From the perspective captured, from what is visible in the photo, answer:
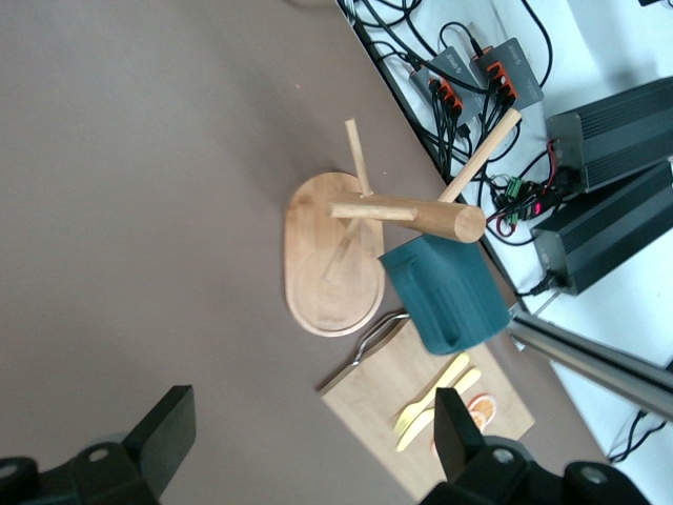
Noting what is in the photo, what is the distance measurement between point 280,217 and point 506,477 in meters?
0.442

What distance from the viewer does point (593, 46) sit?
62.9 centimetres

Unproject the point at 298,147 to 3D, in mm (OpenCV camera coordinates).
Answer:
(-51, -135, 502)

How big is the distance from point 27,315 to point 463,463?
1.626ft

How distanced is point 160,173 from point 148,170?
12 millimetres

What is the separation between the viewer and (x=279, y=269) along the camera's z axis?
52.3 centimetres

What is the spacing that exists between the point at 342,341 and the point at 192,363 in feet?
0.651

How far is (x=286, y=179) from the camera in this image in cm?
50.5

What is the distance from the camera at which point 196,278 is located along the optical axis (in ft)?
1.613

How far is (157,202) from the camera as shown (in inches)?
18.20

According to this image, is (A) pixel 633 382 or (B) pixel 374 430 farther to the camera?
(B) pixel 374 430

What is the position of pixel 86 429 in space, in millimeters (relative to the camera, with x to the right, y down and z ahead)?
(-302, 206, 482)

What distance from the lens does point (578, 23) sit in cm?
61.4

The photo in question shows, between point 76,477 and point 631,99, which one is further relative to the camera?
point 631,99

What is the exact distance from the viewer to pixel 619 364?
49.3cm

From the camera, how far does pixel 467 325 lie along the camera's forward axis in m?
0.310

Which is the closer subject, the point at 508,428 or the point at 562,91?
the point at 562,91

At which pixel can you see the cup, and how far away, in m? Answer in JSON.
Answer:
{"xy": [453, 295], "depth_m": 0.309}
